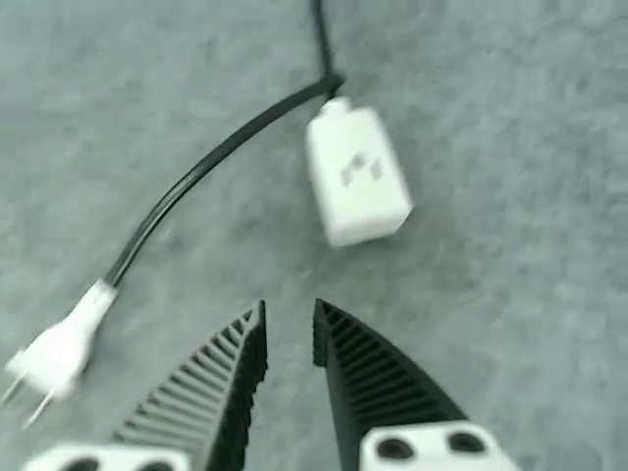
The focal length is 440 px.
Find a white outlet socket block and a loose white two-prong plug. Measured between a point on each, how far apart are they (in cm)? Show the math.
White outlet socket block: pixel (355, 185), depth: about 16.6 cm
Loose white two-prong plug: pixel (58, 355), depth: about 15.5 cm
Gap across the image: about 12.1 cm
Depth gap = 16.6 - 15.5 = 1.1 cm
Straight-line distance = sqrt(gap across the image^2 + depth gap^2) = sqrt(12.1^2 + 1.1^2) = 12.1 cm
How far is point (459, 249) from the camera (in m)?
0.196
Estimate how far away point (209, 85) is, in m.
0.185
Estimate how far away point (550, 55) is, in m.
0.212
